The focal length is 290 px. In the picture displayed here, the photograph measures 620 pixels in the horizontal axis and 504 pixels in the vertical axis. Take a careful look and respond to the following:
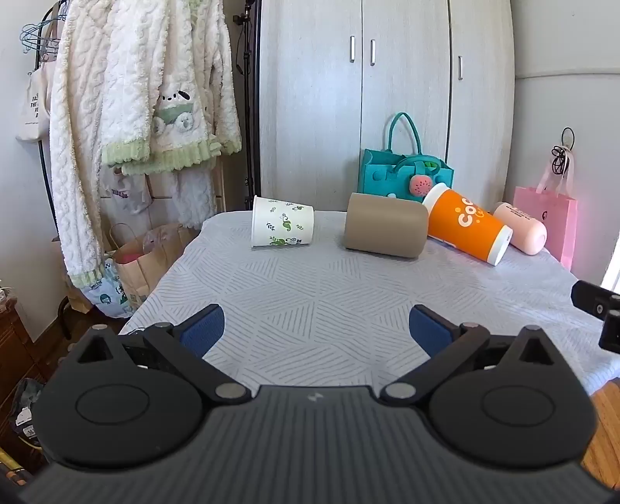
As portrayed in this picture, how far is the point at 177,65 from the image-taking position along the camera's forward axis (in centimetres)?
54.4

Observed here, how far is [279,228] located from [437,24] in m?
1.02

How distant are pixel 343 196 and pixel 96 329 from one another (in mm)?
1009

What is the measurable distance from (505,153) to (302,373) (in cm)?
126.4

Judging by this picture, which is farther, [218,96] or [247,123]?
[247,123]

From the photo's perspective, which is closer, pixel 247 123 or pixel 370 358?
pixel 370 358

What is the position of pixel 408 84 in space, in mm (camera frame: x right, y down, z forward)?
(337, -549, 888)

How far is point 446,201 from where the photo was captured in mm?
392

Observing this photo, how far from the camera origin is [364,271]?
34.4 centimetres

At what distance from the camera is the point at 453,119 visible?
94.7 cm

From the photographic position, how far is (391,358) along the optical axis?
0.22 meters

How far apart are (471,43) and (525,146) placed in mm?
482

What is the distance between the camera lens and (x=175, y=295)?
0.28m

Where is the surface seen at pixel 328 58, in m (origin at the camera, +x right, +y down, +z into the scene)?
(0.050, -0.606, 0.839)

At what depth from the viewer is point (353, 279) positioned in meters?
0.33

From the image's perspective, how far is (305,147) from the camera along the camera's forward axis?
0.96 meters

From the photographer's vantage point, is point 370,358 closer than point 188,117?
Yes
